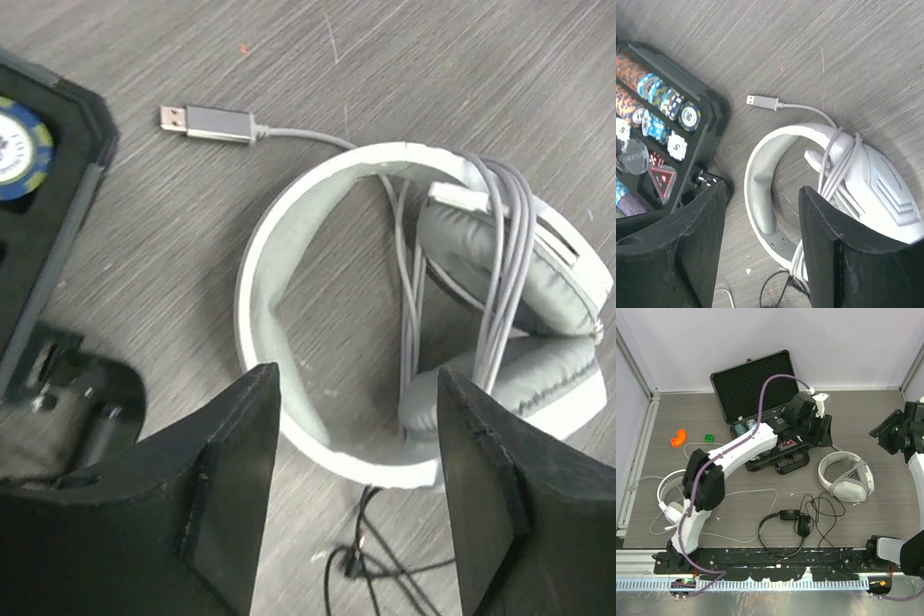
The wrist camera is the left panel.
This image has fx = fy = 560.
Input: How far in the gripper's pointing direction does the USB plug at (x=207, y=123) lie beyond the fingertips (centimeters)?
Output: 17.4 cm
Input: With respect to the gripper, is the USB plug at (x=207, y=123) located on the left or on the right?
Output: left
